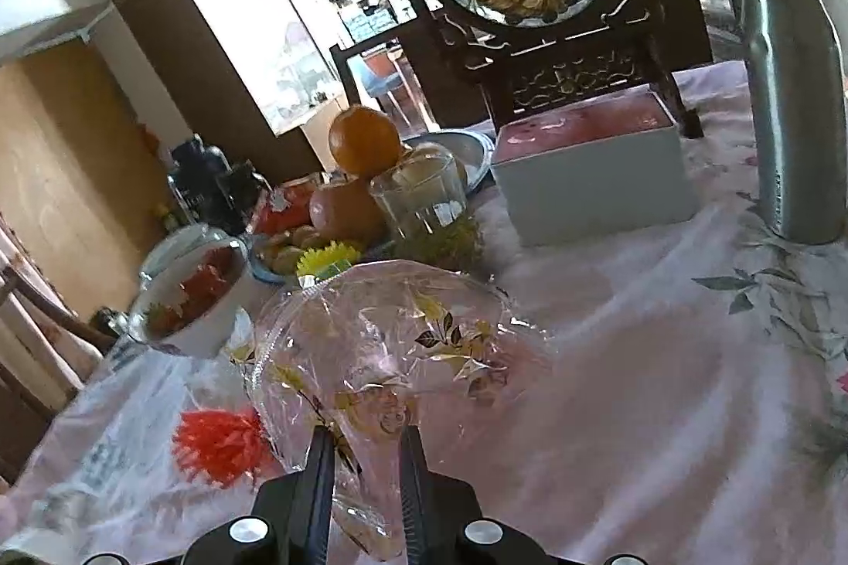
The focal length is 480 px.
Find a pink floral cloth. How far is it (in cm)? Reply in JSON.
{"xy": [749, 414], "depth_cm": 16.3}
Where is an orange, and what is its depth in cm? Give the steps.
Location: (366, 145)
Edge pixels: (334, 157), (394, 124)
Span in the image = √((394 - 334)² + (157 - 124)²) = 68 px
True span ≈ 6.8 cm
Distance from the camera = focal length · true span / span in the image = 480 · 6.8 / 68 = 48.0 cm
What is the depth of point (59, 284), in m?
1.77
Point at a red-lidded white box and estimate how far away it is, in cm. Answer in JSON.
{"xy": [598, 166], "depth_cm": 29.3}
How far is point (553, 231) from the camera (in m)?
0.34
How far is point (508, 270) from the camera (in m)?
0.34
